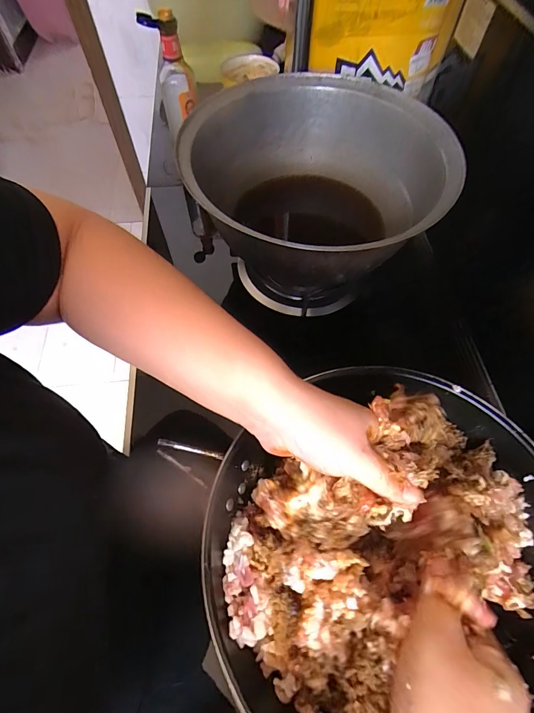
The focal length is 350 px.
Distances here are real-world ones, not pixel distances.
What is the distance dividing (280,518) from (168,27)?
2.329 ft

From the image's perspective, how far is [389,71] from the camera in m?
0.632

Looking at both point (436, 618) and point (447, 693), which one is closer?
point (447, 693)

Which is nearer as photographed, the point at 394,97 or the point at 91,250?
the point at 91,250

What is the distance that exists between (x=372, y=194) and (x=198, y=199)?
12.65 inches

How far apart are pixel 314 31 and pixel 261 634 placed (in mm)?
777

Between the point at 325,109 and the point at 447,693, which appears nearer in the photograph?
the point at 447,693

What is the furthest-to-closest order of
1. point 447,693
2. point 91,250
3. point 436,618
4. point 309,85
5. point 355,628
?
point 309,85 → point 91,250 → point 355,628 → point 436,618 → point 447,693

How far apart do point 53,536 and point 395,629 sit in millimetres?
205

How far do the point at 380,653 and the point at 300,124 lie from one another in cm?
64.8

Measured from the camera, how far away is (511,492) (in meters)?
0.301

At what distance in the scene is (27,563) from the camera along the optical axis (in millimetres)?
177

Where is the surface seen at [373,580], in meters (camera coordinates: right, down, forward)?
(0.079, 0.165, 0.256)

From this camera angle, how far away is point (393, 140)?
52.1 cm

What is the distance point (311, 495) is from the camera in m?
0.255

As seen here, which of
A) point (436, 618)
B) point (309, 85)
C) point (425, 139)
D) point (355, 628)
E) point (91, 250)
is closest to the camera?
point (436, 618)

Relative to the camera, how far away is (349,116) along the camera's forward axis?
540mm

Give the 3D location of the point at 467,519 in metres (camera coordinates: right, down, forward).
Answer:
(0.156, 0.126, 0.270)

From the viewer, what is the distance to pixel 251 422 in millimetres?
236

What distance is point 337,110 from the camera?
0.540 meters

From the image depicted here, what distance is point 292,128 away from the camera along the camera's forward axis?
0.562 m

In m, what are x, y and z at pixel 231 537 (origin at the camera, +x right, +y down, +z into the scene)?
(-0.030, 0.151, 0.290)

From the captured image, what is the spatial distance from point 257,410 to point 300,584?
5.15 inches
